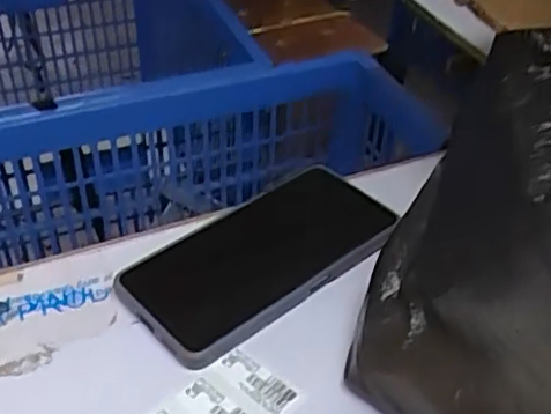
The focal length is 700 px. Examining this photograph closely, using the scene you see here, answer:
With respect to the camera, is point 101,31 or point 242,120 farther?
point 101,31

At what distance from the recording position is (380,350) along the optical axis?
0.33 m

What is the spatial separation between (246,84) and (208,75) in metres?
0.07

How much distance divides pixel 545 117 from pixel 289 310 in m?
0.19

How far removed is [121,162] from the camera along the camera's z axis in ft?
3.73

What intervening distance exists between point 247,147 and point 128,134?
0.728 feet

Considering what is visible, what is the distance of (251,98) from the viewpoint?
1120 millimetres

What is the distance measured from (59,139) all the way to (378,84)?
0.54 metres

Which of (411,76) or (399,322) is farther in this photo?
(411,76)

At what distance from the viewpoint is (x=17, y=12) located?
1.73 m

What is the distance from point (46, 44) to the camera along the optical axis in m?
1.79

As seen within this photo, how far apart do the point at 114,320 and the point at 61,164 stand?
2.460ft

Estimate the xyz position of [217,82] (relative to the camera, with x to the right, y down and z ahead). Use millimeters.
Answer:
(-89, -192, 1085)

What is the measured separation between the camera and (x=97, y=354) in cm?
36.9

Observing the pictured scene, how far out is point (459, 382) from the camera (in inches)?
11.69

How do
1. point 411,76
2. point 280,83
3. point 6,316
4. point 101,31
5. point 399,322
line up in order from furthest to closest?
point 101,31 → point 411,76 → point 280,83 → point 6,316 → point 399,322

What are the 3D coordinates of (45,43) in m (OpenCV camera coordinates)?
(-0.590, -0.420, 1.791)

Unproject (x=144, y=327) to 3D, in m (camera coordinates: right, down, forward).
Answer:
(-0.070, 0.065, 0.376)

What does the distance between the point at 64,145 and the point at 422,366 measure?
85.4 centimetres

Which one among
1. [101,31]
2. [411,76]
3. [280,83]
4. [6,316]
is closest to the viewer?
[6,316]

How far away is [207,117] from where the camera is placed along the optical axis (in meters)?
1.14

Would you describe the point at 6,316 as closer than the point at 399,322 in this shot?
No

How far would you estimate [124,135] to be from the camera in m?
1.09
